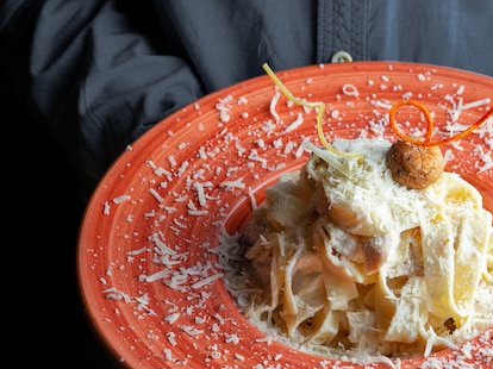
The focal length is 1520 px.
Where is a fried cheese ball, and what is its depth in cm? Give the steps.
Pixel: (415, 164)
Edge pixels: (386, 158), (442, 169)
Apparent span = √((442 − 386)² + (169 − 158)²) = 57 px
Real span ≈ 2.8 cm
Distance from the camera = focal length × real span / apparent span = 1520 × 2.8 / 57 = 74.7 cm
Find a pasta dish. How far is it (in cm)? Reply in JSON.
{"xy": [369, 260], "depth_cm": 73.9}
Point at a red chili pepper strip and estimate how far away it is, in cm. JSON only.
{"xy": [431, 124], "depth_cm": 72.4}
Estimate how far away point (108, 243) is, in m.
0.756
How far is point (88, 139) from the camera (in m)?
0.948
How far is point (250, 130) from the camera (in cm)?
82.8
